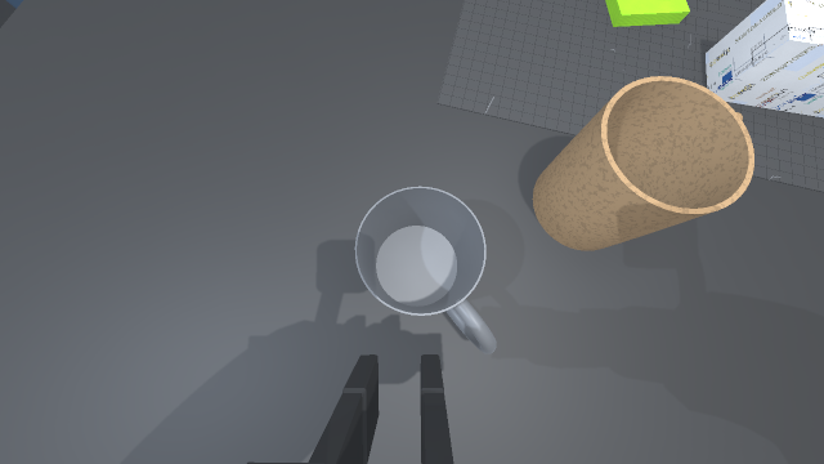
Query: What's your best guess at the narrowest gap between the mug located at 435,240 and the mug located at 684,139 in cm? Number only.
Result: 7.1
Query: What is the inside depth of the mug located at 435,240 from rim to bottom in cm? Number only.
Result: 6.5
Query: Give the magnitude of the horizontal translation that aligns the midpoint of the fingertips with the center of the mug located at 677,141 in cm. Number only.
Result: 19.4
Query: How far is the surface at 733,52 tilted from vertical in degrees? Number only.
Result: 0
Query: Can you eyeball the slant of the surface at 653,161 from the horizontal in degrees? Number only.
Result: 90
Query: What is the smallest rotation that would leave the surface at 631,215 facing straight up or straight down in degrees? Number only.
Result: 90
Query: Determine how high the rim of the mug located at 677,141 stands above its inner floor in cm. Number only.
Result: 9.8
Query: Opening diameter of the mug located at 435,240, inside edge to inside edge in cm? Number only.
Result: 7.5
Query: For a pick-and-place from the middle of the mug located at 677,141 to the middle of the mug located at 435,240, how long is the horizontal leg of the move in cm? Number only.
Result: 15.1
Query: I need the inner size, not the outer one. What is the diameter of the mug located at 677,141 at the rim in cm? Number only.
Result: 7.8
